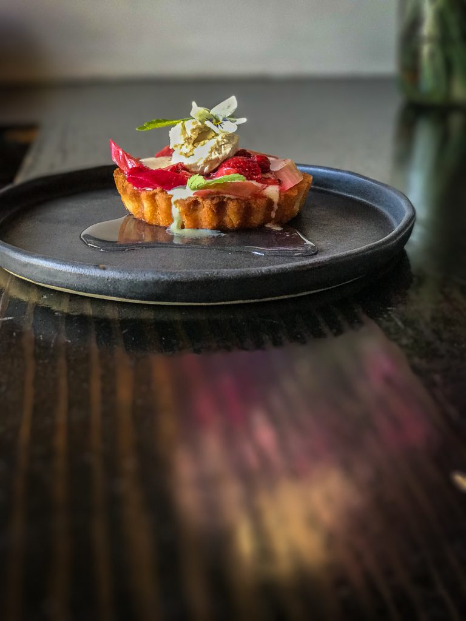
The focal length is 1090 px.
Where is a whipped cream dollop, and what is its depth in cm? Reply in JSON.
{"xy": [201, 146], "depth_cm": 56.0}
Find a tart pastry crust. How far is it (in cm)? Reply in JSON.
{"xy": [212, 207], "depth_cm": 54.5}
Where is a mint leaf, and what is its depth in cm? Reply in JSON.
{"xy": [208, 182], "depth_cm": 54.1}
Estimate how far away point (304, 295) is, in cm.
48.7
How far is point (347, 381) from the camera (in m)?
0.422
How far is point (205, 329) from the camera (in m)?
0.459
